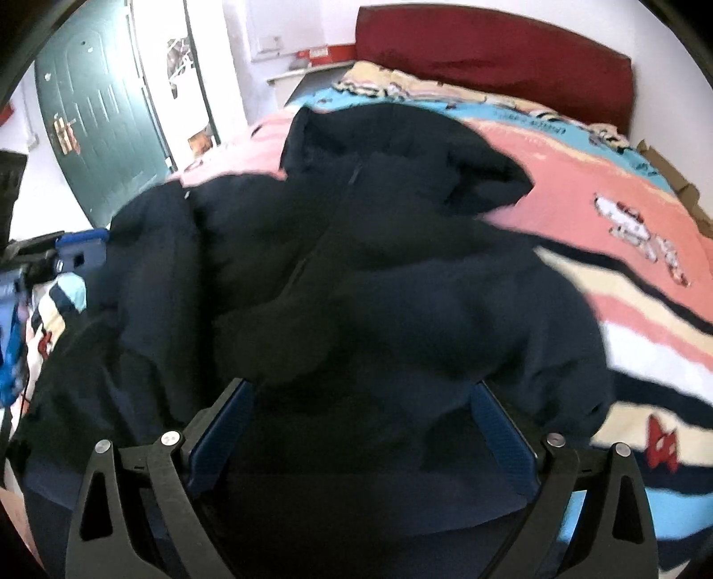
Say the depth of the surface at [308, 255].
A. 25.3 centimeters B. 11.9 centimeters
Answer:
A.
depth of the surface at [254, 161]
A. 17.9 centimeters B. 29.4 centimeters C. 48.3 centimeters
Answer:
C.
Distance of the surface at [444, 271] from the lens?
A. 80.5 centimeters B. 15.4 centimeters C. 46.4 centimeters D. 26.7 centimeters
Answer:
B.
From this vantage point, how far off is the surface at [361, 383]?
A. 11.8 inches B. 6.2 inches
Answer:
B.
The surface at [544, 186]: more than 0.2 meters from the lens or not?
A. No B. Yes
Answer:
B.
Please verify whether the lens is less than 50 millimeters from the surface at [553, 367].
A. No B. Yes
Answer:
A.
